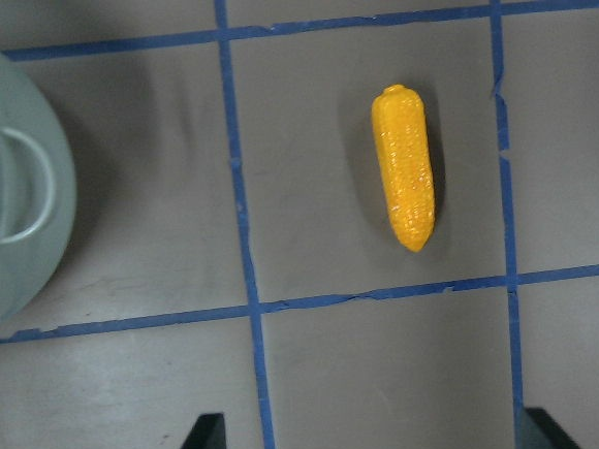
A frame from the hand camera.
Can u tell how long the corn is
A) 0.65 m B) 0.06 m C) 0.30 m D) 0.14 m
D) 0.14 m
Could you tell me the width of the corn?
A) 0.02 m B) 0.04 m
B) 0.04 m
